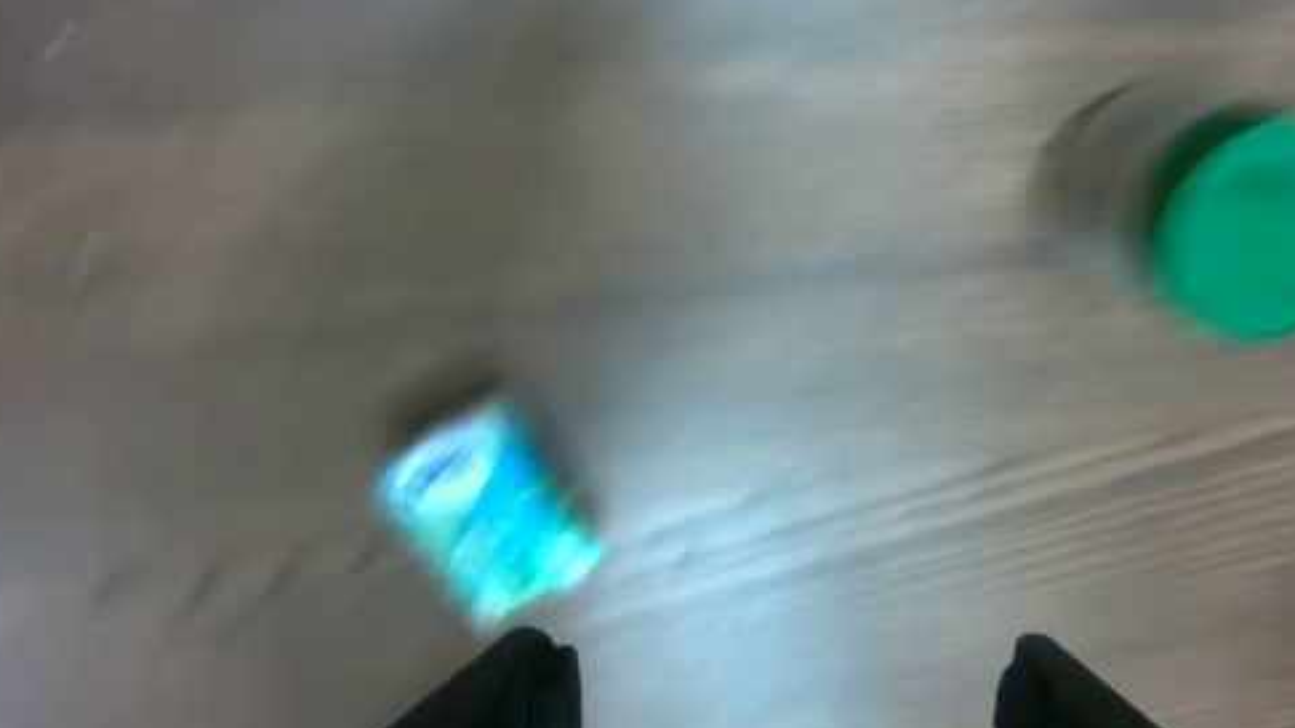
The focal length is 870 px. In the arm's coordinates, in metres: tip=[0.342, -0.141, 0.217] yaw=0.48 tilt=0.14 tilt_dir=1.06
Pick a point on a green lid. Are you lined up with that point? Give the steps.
Green lid: pixel (1269, 222)
Spot straight below the gripper: (693, 230)
Error right in the picture ≈ 0.156 m
Error up in the picture ≈ 0.019 m
Picture right, in the arm's axes = (cos(yaw), sin(yaw)) = (cos(0.48), sin(0.48)) = (0.887, 0.462)
Picture up, in the arm's axes = (-sin(yaw), cos(yaw)) = (-0.462, 0.887)
Move = error right × picture right + error up × picture up = 0.156 × (0.887, 0.462) + 0.019 × (-0.462, 0.887) = (0.130, 0.089) m
New position = tip + move = (0.342, -0.141) + (0.130, 0.089) = (0.472, -0.052) m
Distance to move = √(0.130² + 0.089²) = 0.158 m
Lined up (within 0.02 m)? 0.158 ≥ 0.02, so no
